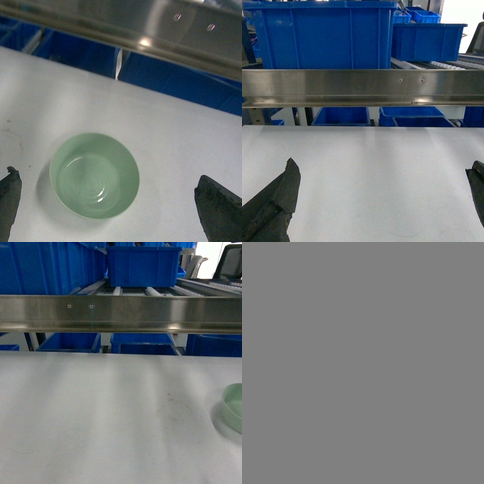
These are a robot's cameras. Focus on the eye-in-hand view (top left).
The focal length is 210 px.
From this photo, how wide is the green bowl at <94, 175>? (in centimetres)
around 11.7cm

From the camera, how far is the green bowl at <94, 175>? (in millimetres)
around 318mm

